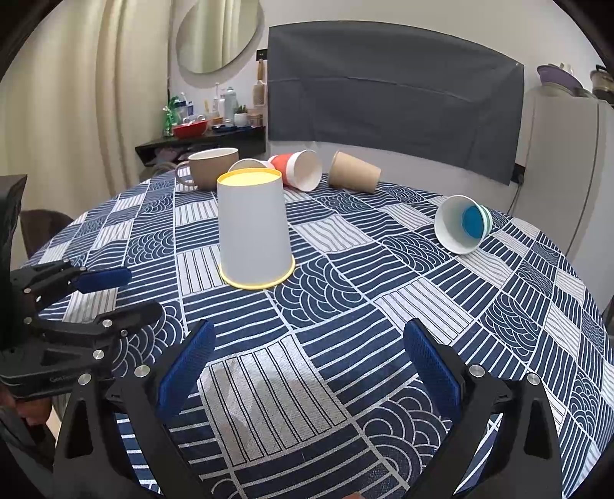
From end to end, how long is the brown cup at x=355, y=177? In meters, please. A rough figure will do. 0.09 m
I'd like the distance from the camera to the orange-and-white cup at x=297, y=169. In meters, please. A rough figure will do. 0.38 m
